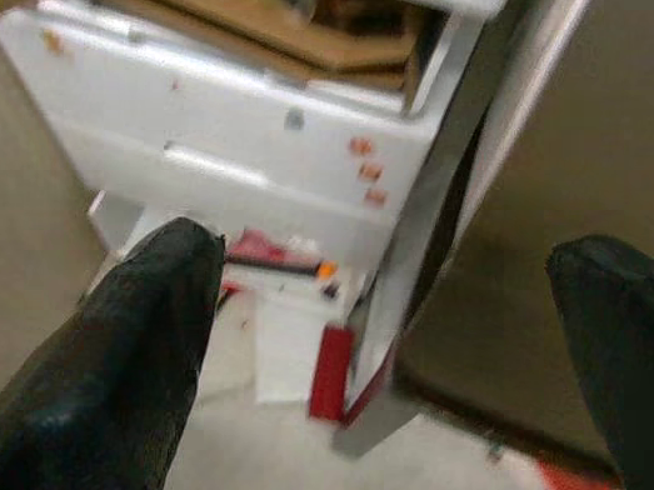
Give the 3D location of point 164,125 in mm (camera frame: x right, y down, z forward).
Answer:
(-155, -114, 484)

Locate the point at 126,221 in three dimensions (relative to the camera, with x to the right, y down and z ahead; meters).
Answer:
(-0.283, -0.033, 0.727)

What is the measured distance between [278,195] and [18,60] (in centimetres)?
26.7

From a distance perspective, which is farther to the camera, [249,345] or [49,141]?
[249,345]

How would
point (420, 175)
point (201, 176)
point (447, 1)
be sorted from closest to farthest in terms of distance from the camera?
point (447, 1)
point (420, 175)
point (201, 176)

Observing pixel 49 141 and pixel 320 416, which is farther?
pixel 320 416

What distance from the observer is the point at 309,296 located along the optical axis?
0.791 metres

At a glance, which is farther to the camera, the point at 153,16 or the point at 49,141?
the point at 49,141

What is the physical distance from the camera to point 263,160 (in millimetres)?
489

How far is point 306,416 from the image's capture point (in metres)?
0.731

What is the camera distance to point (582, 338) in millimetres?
91

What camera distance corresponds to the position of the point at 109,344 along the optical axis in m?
0.062

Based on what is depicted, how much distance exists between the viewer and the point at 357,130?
1.345ft

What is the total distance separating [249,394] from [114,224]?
307 mm

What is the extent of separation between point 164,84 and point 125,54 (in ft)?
0.121

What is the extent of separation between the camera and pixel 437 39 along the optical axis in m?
0.323

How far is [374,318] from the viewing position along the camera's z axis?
2.175ft

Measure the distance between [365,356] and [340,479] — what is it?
0.175 m

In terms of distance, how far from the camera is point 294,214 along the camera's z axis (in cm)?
58.2

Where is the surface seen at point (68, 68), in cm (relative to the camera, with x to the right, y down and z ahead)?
(-22.7, -15.5, 44.6)

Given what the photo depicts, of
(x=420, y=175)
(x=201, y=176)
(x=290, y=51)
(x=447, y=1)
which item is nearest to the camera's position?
(x=447, y=1)

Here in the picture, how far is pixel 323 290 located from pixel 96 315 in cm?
71.2

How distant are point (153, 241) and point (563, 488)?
817mm
